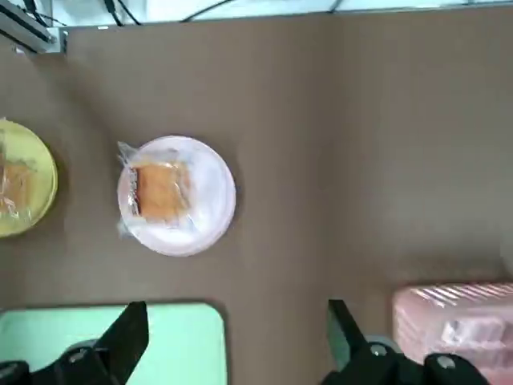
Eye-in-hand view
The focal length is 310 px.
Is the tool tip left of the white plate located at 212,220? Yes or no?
no
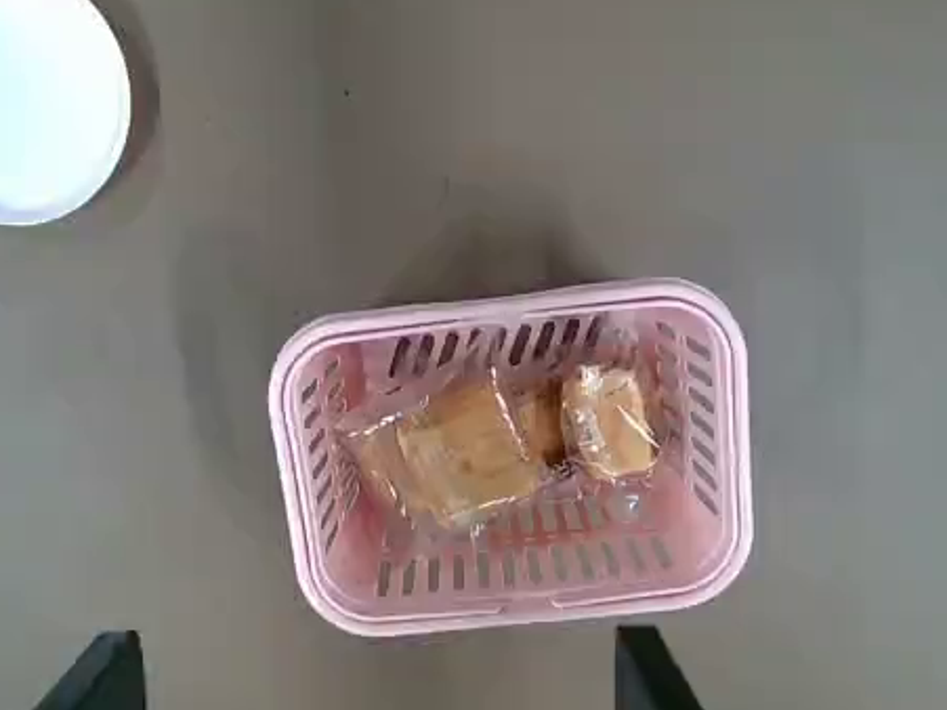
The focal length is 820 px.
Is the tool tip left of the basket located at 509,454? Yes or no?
yes
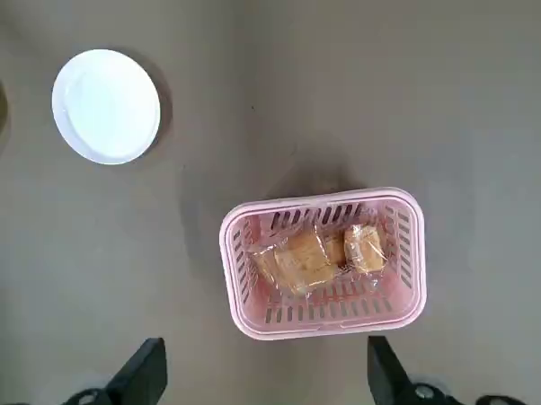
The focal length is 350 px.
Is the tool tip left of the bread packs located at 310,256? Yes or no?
yes
